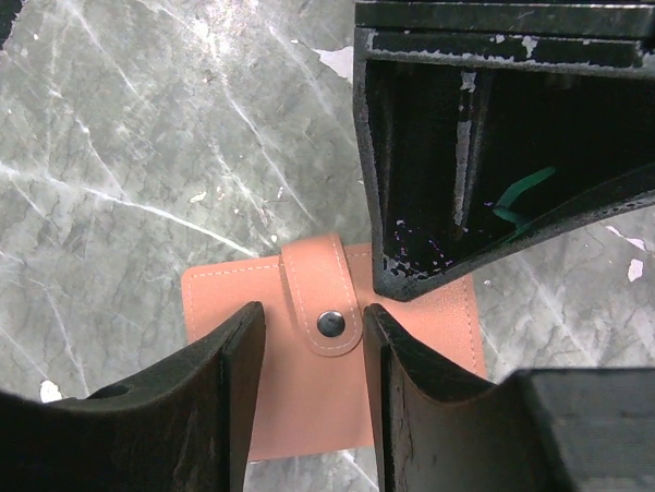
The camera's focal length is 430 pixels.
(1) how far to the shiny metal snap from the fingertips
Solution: 7 mm
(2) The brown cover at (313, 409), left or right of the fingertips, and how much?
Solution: 3 mm to the left
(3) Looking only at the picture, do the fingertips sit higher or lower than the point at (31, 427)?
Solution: higher
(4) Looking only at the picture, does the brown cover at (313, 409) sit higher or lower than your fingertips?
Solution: lower
